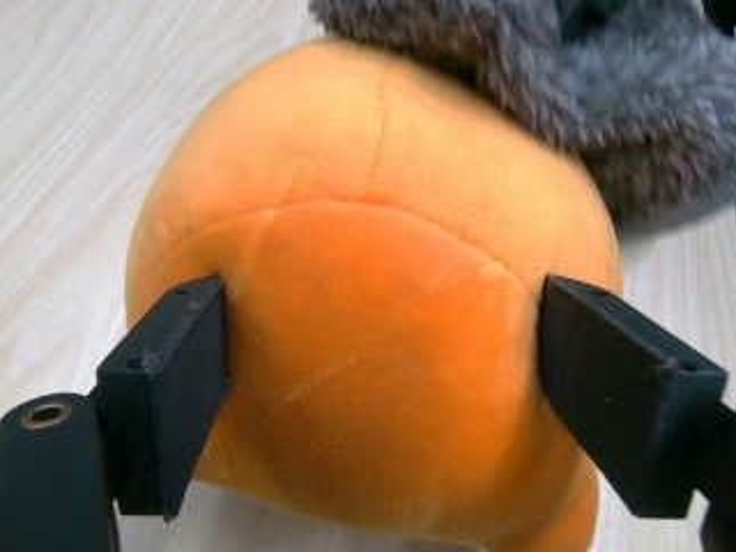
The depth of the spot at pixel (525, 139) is 100 millimetres.
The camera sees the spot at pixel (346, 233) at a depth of 87 millimetres.
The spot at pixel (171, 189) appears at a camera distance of 97 millimetres.
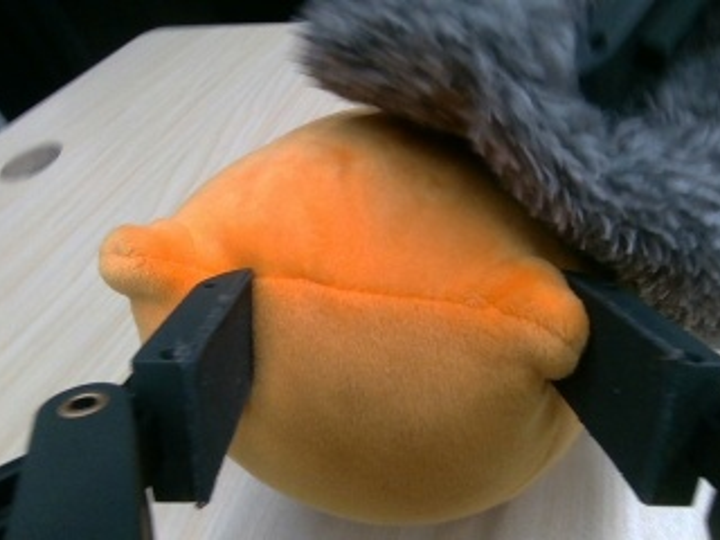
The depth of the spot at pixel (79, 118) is 429 millimetres.
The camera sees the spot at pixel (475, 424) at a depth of 84 millimetres.
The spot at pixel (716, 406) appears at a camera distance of 66 millimetres.
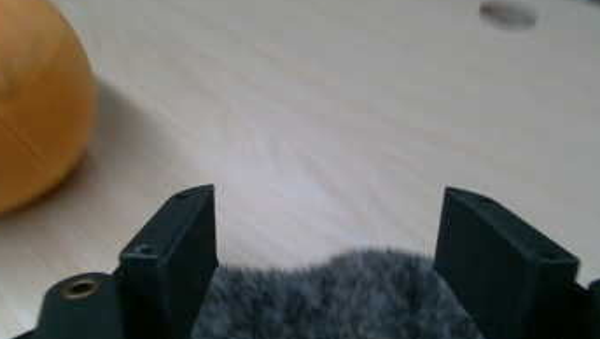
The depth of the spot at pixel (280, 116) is 239 millimetres.
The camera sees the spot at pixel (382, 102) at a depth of 253 millimetres.
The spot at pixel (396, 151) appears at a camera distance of 222 millimetres.
